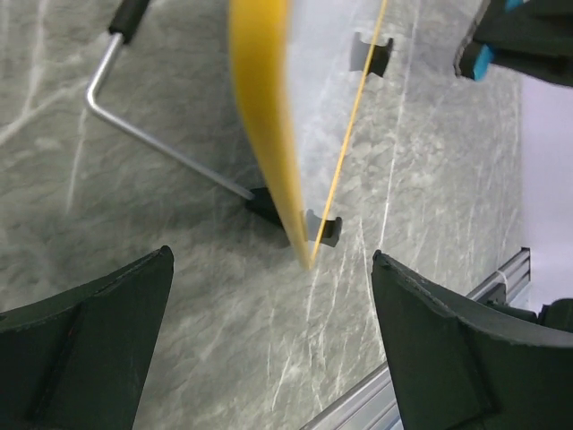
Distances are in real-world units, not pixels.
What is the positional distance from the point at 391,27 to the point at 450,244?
265 mm

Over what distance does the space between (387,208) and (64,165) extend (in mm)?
266

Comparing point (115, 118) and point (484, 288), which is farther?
point (484, 288)

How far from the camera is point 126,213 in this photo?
0.564ft

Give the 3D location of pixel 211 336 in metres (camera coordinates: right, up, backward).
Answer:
(-0.044, -0.071, -0.209)

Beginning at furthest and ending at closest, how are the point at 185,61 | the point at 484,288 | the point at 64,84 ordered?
the point at 484,288, the point at 185,61, the point at 64,84

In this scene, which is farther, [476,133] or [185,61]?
[476,133]

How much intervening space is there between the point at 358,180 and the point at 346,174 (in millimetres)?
17

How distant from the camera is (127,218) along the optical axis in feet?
0.565

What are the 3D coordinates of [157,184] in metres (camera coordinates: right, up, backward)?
(-0.067, 0.017, -0.182)

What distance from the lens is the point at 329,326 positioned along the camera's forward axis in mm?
284

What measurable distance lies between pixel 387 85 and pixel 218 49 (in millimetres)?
183

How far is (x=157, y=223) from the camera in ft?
0.599

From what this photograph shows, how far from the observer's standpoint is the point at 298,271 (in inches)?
10.06

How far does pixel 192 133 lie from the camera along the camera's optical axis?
194mm

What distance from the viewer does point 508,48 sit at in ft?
0.871

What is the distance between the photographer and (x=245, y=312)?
0.225m

